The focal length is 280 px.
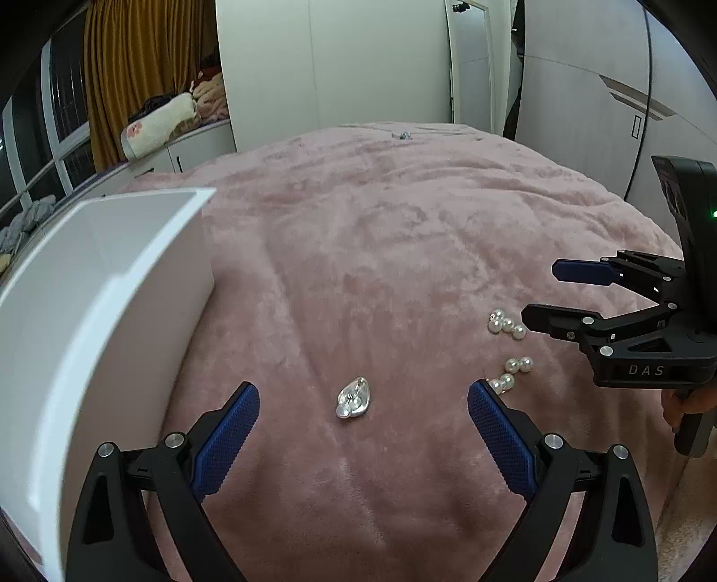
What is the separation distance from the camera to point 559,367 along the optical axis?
0.180 meters

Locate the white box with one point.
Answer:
[90,305]

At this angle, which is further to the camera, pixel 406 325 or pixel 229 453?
pixel 406 325

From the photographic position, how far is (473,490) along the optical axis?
128 mm

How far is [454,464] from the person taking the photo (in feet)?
0.459

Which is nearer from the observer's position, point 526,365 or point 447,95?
point 526,365

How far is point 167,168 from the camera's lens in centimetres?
106.3

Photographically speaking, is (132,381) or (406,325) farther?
(406,325)

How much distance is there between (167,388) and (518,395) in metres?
0.249

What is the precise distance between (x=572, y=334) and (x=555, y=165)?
0.589 m

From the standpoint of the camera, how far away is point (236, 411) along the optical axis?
0.091 m

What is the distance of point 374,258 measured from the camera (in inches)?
10.29

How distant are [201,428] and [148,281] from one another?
9.5cm

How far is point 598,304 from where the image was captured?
21.3 centimetres

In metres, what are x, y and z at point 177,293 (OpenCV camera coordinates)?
(-0.127, -0.011, 0.159)

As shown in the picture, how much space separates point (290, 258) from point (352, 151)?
0.340 metres

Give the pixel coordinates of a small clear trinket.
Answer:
[403, 133]

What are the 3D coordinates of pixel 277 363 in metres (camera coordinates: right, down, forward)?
(-0.058, 0.038, 0.183)

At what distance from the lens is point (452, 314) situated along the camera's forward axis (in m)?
0.215

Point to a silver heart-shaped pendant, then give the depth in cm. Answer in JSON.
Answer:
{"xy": [352, 397], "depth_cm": 16.5}
